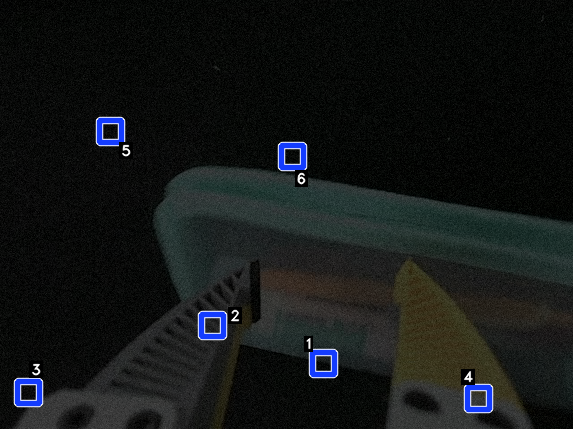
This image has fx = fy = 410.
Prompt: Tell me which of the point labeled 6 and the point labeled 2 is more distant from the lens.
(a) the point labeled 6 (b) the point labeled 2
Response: a

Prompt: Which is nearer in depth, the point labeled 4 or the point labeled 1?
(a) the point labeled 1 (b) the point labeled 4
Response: b

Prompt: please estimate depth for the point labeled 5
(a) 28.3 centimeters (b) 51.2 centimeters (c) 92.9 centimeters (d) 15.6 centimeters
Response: a

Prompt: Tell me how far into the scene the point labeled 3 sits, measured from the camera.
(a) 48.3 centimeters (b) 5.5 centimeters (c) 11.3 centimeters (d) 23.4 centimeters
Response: d

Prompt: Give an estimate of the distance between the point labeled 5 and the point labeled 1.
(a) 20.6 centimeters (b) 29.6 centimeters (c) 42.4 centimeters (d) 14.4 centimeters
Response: a

